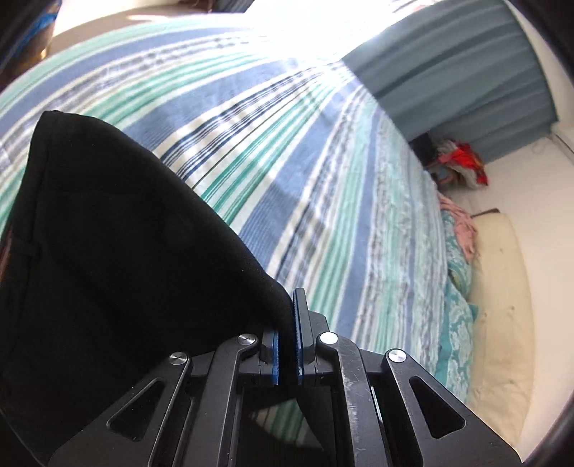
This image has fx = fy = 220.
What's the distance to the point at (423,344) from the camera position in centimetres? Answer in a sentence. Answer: The point at (423,344) sits 57.9 cm from the camera.
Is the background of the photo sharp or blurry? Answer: Somewhat blurry
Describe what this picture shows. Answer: A black gripper points toward a piece of black fabric lying on a striped cloth, with a blurry red item and patterned fabric in the background.
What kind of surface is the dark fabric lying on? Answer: It is lying on a cloth-covered surface with blue, white and green stripes.
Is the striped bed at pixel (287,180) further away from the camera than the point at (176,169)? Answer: yes
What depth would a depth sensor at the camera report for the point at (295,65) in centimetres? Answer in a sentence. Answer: The distance from the camera to the point at (295,65) is 63.4 cm.
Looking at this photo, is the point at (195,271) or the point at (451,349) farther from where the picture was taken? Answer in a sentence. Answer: Between the point at (451,349) and the point at (195,271), the one that lies farther from the camera is the point at (451,349).
